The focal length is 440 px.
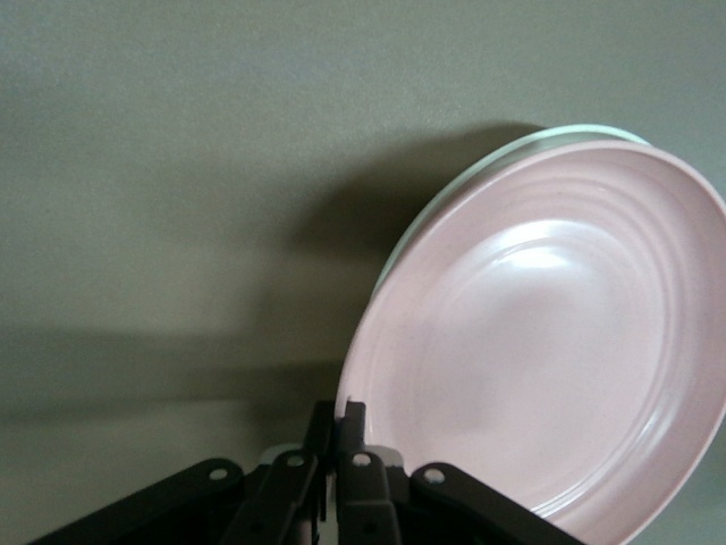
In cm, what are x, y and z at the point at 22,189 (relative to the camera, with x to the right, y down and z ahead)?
(-11.0, -2.8, 13.9)

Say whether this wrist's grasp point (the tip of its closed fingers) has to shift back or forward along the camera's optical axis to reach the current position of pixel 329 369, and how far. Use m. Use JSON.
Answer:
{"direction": "forward", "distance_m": 0.034}

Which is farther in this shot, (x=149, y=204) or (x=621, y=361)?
(x=621, y=361)

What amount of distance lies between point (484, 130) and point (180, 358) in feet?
0.52

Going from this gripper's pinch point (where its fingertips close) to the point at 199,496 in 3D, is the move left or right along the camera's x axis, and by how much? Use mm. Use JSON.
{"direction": "left", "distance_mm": 29}

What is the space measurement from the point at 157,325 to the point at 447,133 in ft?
0.45

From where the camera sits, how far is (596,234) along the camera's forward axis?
0.585ft

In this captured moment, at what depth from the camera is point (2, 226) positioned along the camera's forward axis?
5.51 inches

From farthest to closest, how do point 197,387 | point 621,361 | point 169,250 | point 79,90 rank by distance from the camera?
point 621,361
point 197,387
point 169,250
point 79,90

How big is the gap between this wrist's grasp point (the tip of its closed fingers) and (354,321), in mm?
53

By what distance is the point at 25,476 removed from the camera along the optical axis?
0.17 metres

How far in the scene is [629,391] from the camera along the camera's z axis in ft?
0.70

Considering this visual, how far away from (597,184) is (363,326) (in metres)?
0.11

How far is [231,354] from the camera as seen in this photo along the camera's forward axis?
0.18m

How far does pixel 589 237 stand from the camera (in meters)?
0.18

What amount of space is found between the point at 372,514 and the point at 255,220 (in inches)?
4.46

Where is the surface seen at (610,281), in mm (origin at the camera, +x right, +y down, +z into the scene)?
(104, 2, 187)

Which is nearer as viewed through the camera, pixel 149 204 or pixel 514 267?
pixel 149 204

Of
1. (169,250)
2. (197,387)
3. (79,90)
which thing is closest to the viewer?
(79,90)

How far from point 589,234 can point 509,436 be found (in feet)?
0.32

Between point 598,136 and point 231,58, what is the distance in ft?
0.55

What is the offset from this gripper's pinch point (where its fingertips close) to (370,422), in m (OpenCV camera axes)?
(0.012, -0.007, 0.002)

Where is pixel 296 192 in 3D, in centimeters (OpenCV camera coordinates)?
(-2.7, -3.3, 16.9)

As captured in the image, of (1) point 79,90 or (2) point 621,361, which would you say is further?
(2) point 621,361

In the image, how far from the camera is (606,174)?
173 mm

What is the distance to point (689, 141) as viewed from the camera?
232mm

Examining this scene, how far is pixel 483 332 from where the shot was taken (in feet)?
0.59
